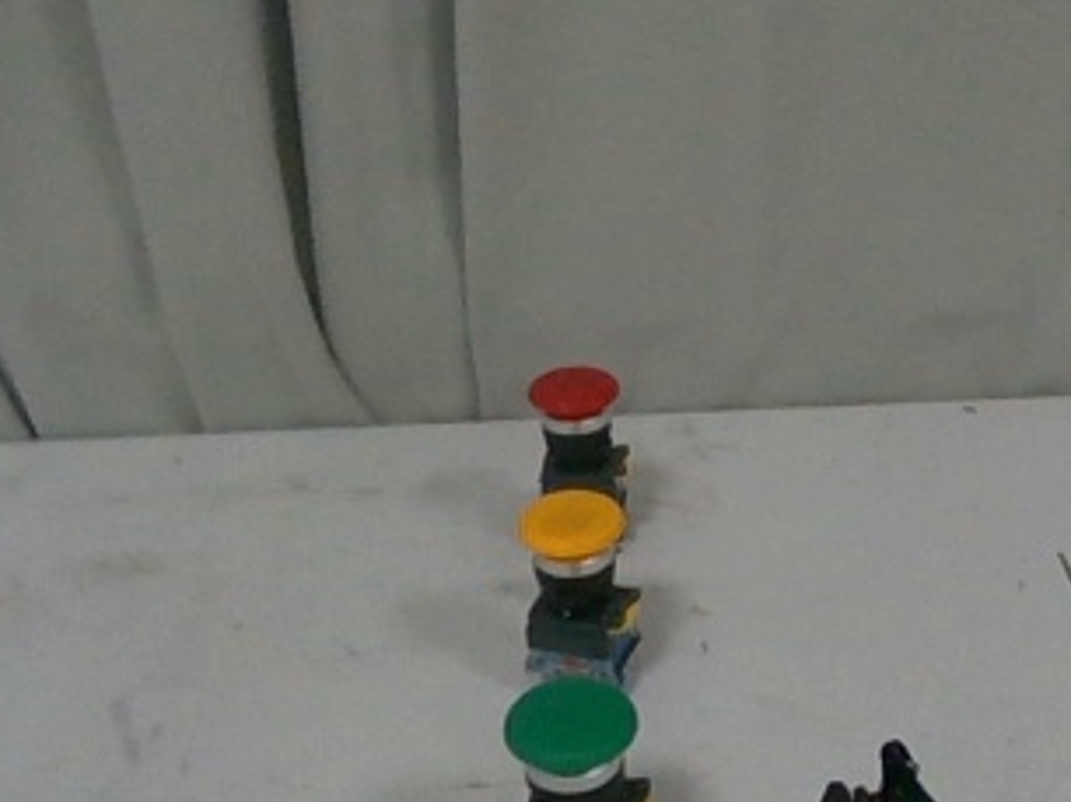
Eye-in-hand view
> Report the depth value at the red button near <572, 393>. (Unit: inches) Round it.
It's roughly 23 in from the lens.
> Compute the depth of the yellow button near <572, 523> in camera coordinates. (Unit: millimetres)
488 mm.
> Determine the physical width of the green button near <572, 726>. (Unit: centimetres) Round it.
4 cm
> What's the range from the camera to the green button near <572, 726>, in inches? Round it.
I'd say 15 in.
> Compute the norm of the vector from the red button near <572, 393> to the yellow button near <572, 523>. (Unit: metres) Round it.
Estimated: 0.10 m.
